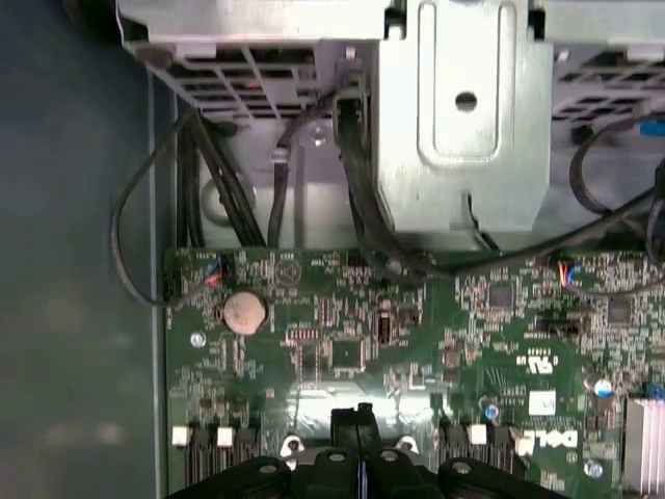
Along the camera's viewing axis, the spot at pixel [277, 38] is 11.6 cm out.
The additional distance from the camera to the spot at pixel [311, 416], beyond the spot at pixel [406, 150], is 8.8 cm.
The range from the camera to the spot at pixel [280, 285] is 19.9 cm.
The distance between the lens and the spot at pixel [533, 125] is 11.3 cm.
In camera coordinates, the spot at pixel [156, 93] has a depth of 18.9 cm.
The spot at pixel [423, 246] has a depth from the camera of 20.4 cm.
